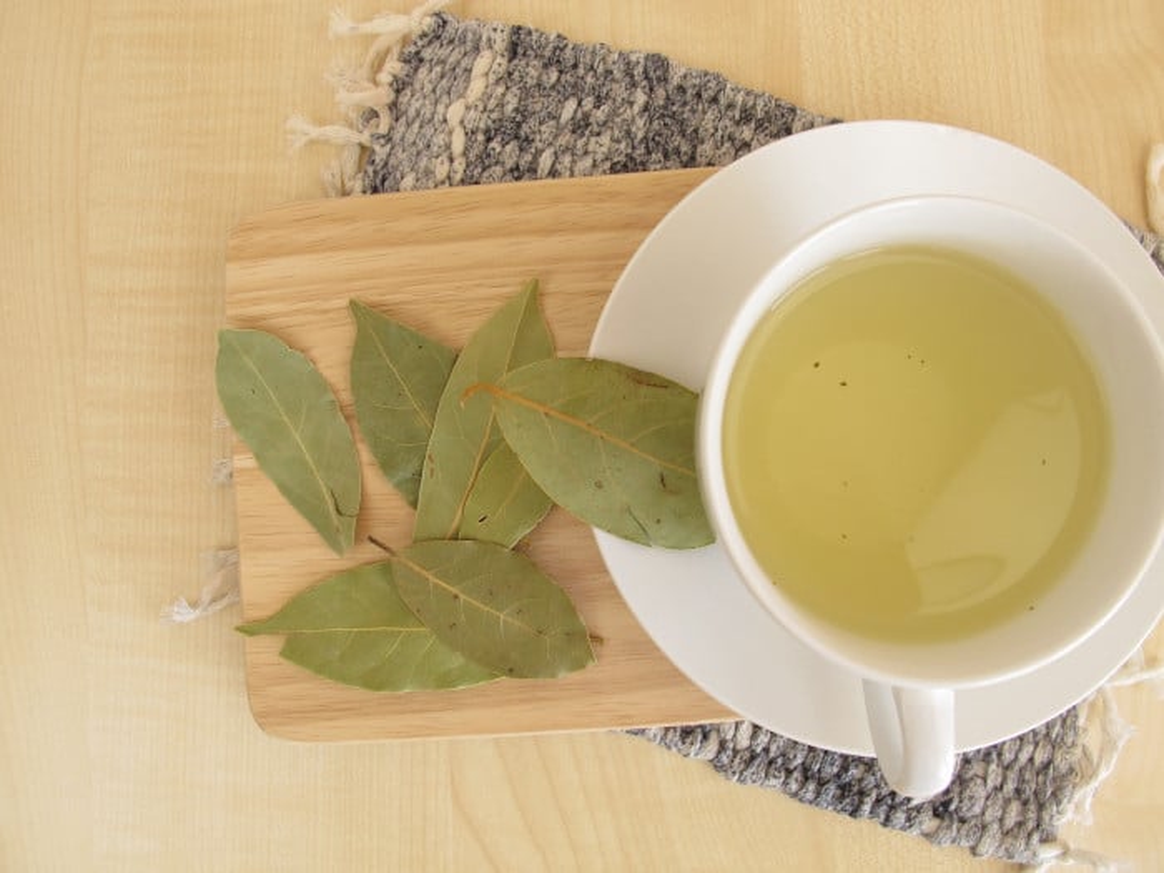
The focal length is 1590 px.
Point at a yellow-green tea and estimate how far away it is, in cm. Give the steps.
Position in the image: (913, 443)
Endpoints: (873, 253), (956, 636)
Size in pixels = sqrt((956 - 873)^2 + (636 - 253)^2) = 392 px
True size ≈ 9.1 cm
Distance = focal length * true size / size in pixels = 1590 * 9.1 / 392 = 36.9 cm
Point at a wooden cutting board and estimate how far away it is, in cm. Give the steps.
Position in the image: (446, 305)
Endpoints: (431, 195), (451, 734)
Size in pixels = sqrt((451 - 431)^2 + (734 - 195)^2) = 539 px
True size ≈ 13.8 cm
Distance = focal length * true size / size in pixels = 1590 * 13.8 / 539 = 40.7 cm
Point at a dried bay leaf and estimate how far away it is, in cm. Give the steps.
Position in the image: (476, 414)
Endpoints: (423, 537), (532, 281)
Size in pixels = sqrt((532 - 423)^2 + (537 - 281)^2) = 278 px
True size ≈ 7.0 cm
Distance = focal length * true size / size in pixels = 1590 * 7.0 / 278 = 40.0 cm
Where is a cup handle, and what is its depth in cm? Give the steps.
Position in the image: (912, 737)
Endpoints: (895, 687), (932, 795)
Size in pixels = sqrt((932 - 895)^2 + (795 - 687)^2) = 114 px
True size ≈ 2.4 cm
Distance = focal length * true size / size in pixels = 1590 * 2.4 / 114 = 33.5 cm
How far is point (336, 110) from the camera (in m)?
0.455
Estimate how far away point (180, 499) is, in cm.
45.6
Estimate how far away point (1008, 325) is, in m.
0.366
